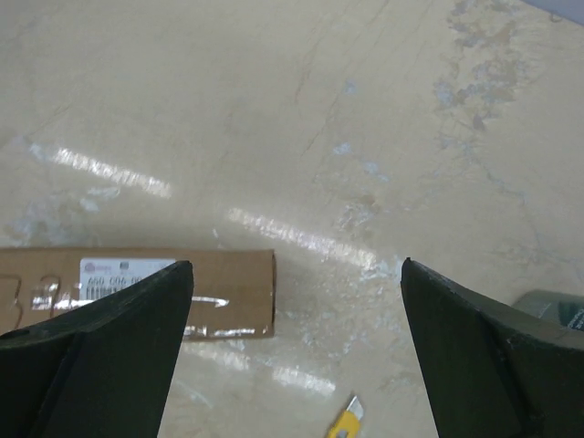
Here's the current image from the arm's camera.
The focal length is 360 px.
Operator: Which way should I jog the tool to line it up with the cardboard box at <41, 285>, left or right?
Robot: left
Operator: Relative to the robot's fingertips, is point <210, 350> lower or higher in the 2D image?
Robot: lower
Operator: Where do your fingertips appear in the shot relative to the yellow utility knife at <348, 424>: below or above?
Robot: above
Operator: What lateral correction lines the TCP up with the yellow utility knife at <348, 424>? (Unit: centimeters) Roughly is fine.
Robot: 5 centimeters to the right
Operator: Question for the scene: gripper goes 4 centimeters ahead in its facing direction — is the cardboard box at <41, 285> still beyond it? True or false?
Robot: true
